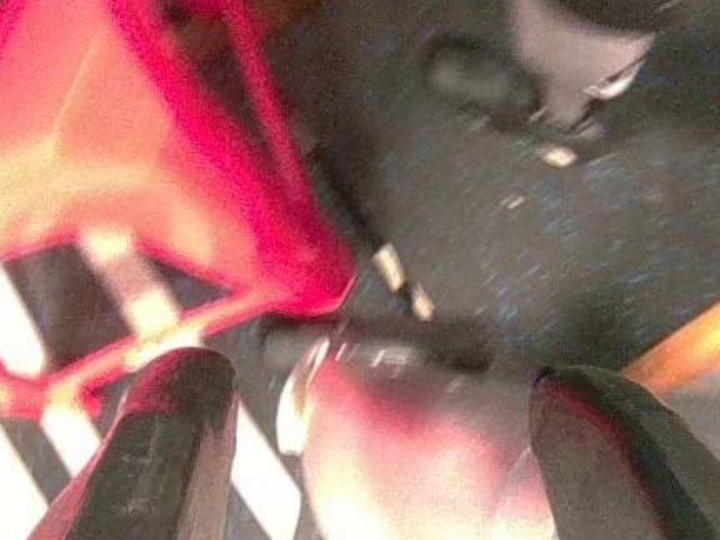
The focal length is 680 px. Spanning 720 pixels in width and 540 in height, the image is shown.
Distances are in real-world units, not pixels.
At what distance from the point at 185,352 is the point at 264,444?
2.015 feet

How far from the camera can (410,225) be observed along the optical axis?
0.70m

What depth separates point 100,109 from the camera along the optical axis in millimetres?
266

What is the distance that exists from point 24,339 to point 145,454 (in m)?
0.72

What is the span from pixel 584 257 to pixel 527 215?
0.07 meters

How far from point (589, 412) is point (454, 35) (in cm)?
67.3

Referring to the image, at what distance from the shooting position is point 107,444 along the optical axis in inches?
2.62

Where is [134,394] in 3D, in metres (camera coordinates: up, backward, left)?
(-0.014, -0.076, 0.026)

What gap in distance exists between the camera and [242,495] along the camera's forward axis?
0.68 m

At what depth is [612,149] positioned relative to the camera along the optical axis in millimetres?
700

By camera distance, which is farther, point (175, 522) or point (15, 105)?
point (15, 105)

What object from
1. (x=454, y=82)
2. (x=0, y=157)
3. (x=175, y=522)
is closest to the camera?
(x=175, y=522)

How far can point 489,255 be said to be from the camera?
2.305 feet

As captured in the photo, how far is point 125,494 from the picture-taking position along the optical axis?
59 millimetres

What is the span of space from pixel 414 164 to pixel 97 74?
0.47 m

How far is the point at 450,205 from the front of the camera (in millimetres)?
700

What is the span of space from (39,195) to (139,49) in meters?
0.07

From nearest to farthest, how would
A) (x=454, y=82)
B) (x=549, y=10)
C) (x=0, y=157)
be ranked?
(x=0, y=157)
(x=549, y=10)
(x=454, y=82)

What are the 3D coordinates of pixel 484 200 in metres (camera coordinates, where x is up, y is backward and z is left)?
(0.069, -0.701, -0.125)

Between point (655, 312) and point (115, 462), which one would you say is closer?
point (115, 462)

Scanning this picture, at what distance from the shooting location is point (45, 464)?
67.9 cm

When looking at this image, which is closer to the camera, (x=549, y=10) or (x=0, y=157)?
(x=0, y=157)

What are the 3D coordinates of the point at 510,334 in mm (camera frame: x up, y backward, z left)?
(-67, -699, -154)
